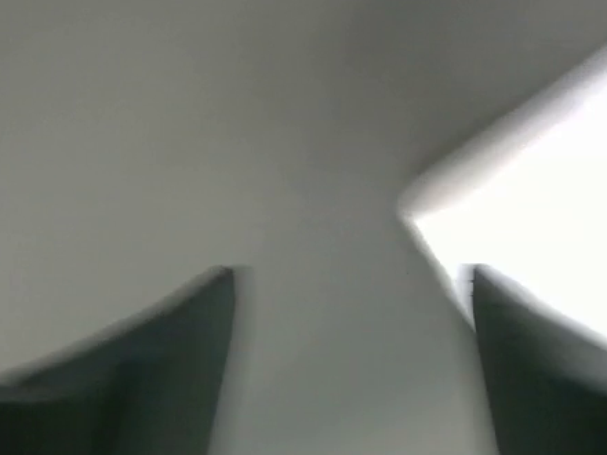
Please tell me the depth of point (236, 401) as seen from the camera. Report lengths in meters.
0.235 m.
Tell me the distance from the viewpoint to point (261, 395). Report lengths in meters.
0.232 m.
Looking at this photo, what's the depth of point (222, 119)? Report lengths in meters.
0.194 m.
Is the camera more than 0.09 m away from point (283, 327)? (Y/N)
Y.
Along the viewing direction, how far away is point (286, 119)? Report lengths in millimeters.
190 mm.
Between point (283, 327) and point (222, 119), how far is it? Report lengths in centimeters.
8.5 cm.
